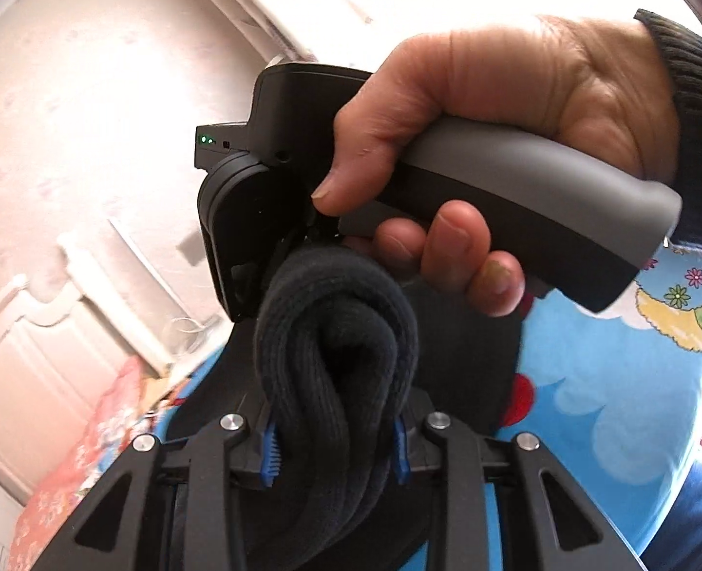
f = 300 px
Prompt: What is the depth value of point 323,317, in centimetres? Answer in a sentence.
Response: Point 323,317 has a depth from the camera of 7.7 cm.

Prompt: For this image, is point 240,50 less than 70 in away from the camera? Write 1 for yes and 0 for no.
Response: 1

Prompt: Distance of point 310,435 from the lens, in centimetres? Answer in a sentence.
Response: The estimated depth of point 310,435 from the camera is 8.1 cm.

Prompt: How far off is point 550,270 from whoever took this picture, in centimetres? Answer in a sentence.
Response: Relative to the camera, point 550,270 sits at a depth of 7.8 cm.

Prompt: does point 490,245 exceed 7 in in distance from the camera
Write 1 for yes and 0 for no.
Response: 0

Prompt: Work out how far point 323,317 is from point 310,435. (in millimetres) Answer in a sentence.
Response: Point 323,317 and point 310,435 are 36 mm apart.

